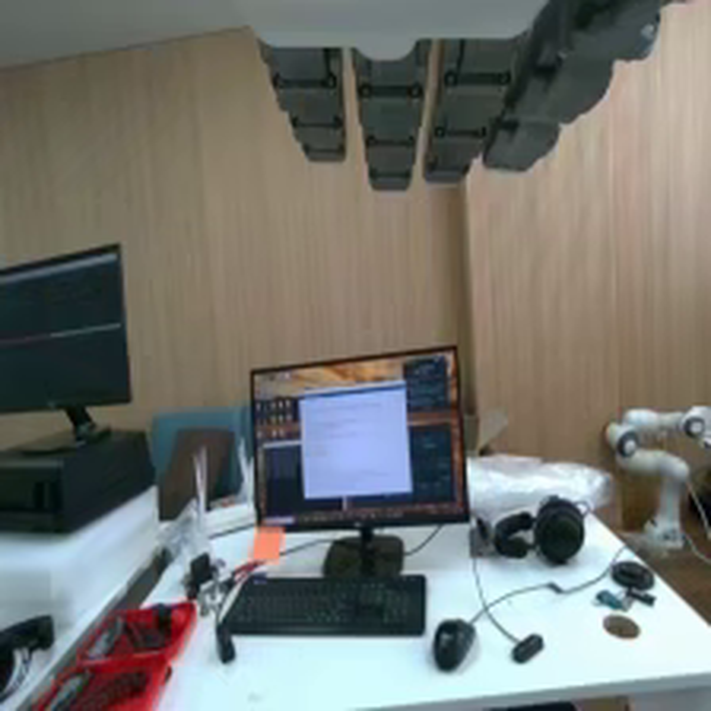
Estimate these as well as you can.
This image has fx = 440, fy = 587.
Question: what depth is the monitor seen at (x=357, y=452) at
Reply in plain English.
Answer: The estimated depth of the monitor seen at (x=357, y=452) from the camera is 1.07 metres.

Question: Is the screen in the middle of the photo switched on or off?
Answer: Switched on

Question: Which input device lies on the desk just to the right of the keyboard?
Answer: A black computer mouse lies to the right of the keyboard.

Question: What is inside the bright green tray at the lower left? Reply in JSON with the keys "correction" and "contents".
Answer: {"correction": "The tray at the lower left is red, not green.", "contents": "assorted small items, some of them dark"}

